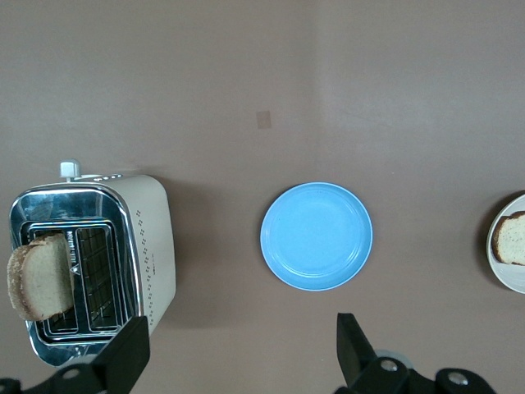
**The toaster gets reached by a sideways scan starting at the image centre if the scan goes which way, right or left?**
Left.

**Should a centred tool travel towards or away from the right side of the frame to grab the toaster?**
Away from.

